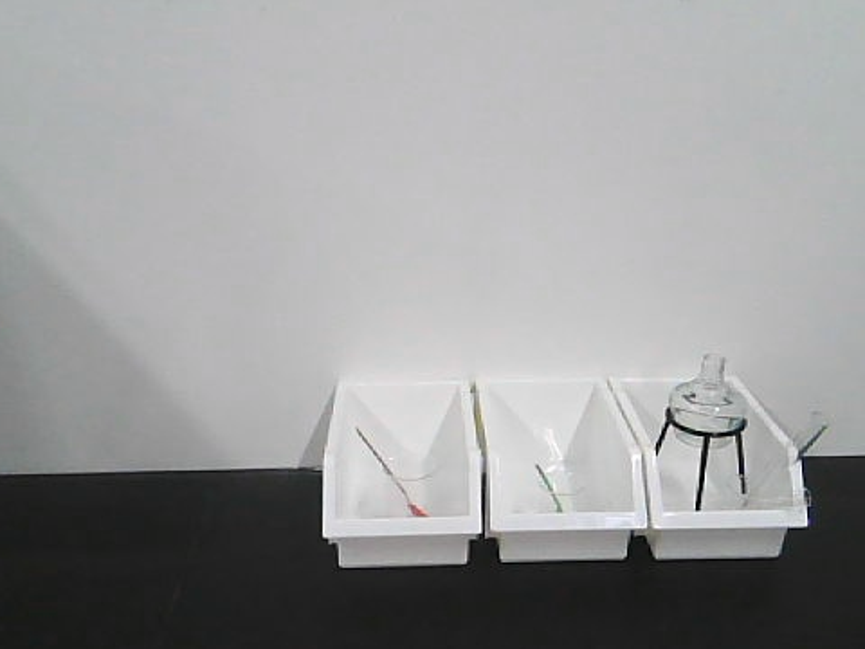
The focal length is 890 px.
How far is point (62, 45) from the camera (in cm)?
87.4
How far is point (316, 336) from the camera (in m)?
1.011
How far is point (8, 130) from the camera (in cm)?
90.2
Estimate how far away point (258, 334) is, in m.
1.006
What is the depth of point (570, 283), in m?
0.999
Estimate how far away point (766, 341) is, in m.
1.046
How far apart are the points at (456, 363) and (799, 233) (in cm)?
41.5
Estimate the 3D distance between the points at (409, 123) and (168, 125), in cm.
24.9
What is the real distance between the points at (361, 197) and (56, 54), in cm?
32.6
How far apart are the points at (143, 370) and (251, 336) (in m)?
0.135
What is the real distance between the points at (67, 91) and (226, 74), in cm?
16.0
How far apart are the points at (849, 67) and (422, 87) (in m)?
0.445
